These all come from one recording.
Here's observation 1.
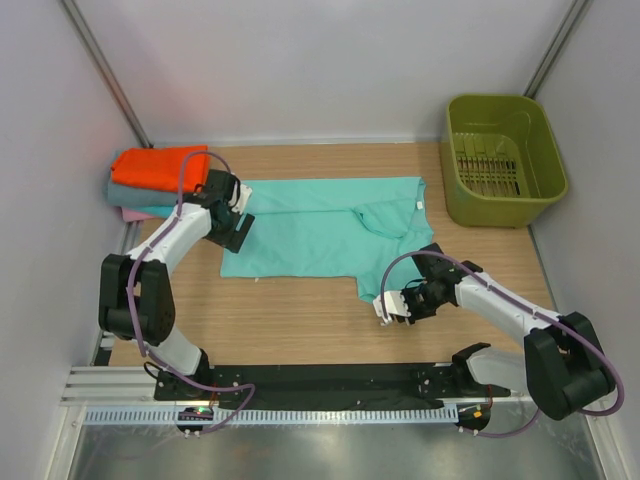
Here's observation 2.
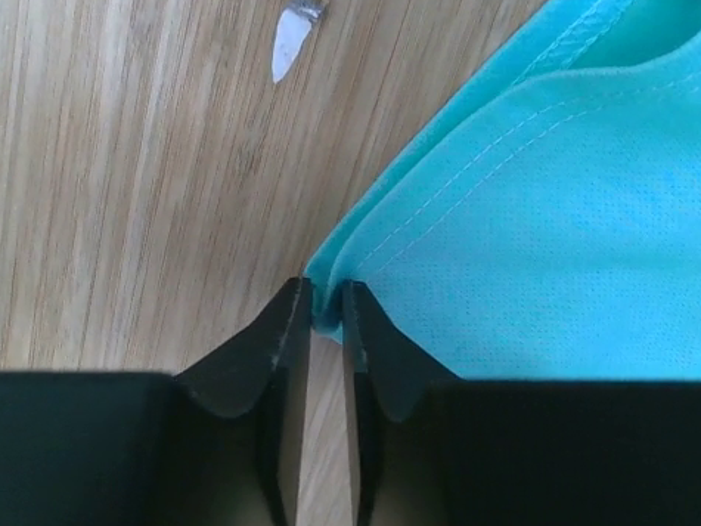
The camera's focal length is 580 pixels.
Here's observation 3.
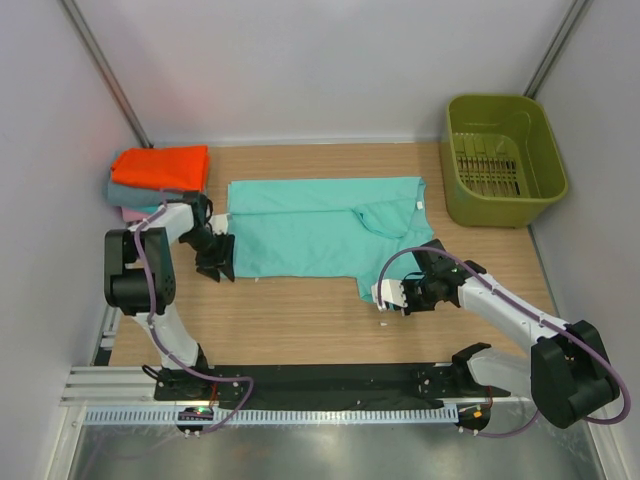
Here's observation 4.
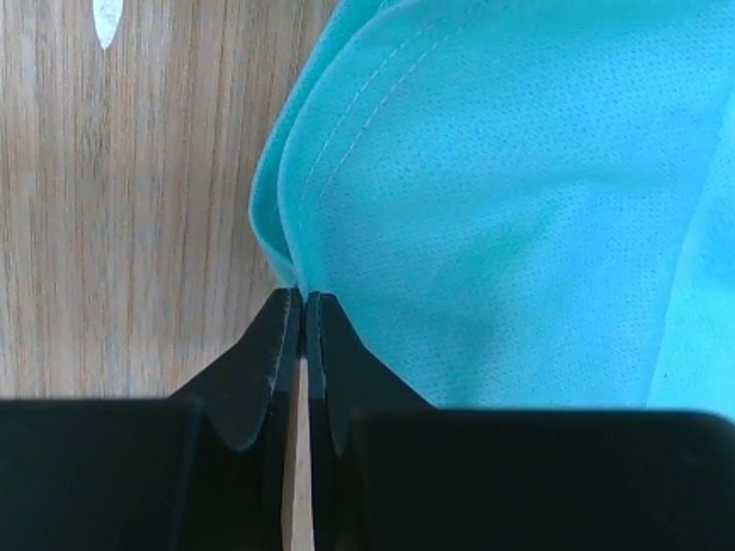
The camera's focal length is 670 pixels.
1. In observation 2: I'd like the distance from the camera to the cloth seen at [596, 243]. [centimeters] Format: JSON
{"estimate_cm": 15.4}
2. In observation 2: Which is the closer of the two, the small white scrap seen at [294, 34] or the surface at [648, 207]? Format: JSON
{"estimate": "small white scrap seen at [294, 34]"}
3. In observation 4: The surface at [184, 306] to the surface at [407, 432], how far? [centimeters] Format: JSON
{"estimate_cm": 13.6}
